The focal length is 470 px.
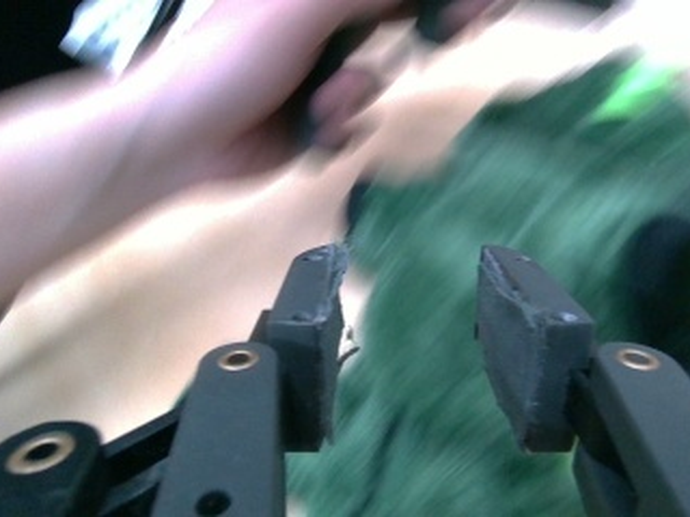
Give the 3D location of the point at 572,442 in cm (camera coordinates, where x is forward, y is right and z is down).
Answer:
(7.6, 3.8, 3.1)

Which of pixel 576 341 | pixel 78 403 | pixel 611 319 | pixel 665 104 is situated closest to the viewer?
pixel 576 341

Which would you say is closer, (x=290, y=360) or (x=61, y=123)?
(x=290, y=360)

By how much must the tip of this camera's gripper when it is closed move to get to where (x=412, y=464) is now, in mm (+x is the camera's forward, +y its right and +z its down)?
(57, 10, 67)

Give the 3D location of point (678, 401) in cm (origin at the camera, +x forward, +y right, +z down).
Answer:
(5.8, 4.4, 1.9)

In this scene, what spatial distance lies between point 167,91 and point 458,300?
0.13 metres

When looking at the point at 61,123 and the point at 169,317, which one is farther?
the point at 169,317

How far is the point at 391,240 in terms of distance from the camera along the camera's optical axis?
203 mm

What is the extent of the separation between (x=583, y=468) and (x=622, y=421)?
0.040ft

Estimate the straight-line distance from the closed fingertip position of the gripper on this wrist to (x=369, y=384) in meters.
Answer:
0.08

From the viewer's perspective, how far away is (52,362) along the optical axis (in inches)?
12.16

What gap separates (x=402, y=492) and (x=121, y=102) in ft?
0.58

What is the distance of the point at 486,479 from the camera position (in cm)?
15.9

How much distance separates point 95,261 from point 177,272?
3.59 inches

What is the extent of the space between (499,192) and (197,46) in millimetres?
130

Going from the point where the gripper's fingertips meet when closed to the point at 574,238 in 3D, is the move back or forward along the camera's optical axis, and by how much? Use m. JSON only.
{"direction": "forward", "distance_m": 0.063}

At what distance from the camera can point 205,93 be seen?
175mm

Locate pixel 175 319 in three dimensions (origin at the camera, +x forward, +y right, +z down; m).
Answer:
(0.283, -0.100, 0.037)

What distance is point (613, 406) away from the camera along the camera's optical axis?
61mm

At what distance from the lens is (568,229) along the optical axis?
0.579ft

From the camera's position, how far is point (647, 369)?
0.07 m

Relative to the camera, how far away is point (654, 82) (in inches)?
7.69

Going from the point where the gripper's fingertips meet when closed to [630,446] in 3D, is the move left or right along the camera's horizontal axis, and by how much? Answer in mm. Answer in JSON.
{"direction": "right", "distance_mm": 19}

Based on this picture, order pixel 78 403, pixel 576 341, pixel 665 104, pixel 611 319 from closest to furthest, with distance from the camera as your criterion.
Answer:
pixel 576 341 < pixel 611 319 < pixel 665 104 < pixel 78 403

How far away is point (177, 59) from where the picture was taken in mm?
174

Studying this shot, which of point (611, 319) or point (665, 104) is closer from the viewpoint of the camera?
point (611, 319)

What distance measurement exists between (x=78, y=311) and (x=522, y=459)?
0.985 ft
